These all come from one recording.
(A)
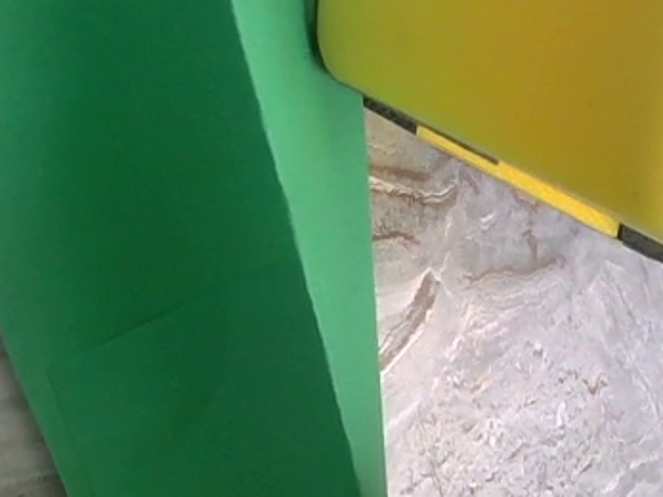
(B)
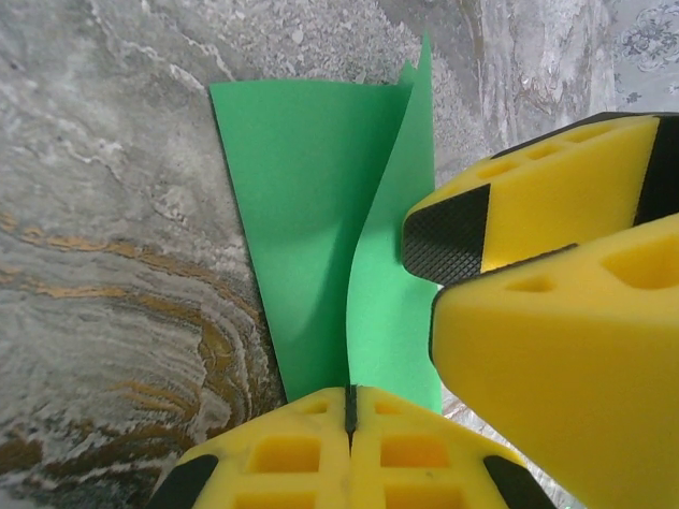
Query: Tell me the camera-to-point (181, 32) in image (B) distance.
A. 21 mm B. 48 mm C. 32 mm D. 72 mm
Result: D. 72 mm
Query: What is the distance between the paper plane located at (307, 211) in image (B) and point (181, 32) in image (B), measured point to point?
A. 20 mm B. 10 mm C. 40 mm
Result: C. 40 mm
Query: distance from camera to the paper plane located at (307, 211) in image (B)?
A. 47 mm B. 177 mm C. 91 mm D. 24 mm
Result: C. 91 mm
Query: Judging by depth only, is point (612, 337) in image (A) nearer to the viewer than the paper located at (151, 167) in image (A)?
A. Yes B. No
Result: B. No
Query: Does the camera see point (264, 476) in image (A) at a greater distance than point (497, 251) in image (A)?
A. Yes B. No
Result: B. No
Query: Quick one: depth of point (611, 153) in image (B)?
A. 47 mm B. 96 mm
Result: B. 96 mm
